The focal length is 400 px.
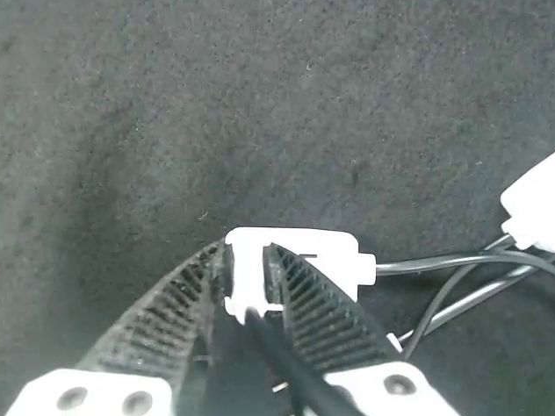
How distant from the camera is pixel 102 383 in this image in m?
0.074

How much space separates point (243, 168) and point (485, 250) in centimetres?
10.1

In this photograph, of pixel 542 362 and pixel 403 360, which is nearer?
pixel 403 360

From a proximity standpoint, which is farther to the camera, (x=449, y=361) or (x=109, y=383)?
(x=449, y=361)

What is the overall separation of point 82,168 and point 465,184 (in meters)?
0.157

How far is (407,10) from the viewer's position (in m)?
0.161

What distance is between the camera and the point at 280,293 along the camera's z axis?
0.360 feet

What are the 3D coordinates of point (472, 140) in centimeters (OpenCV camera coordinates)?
(7.7, -2.7, 16.0)

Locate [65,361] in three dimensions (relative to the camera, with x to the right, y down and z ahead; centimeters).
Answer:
(-8.9, 6.4, 16.7)

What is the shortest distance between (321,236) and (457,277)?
0.060 m

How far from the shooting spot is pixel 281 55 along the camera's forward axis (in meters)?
0.163

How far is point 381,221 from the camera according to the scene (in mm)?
161

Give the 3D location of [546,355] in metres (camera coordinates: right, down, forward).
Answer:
(0.106, 0.058, 0.159)

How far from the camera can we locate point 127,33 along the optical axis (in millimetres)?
166

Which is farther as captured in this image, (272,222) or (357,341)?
(272,222)

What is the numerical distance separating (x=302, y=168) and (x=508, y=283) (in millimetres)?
92

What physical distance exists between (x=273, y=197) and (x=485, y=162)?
0.085 meters

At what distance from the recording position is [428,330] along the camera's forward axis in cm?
16.0

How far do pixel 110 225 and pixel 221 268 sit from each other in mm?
73

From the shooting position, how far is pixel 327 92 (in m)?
0.162

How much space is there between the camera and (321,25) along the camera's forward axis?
0.162 meters
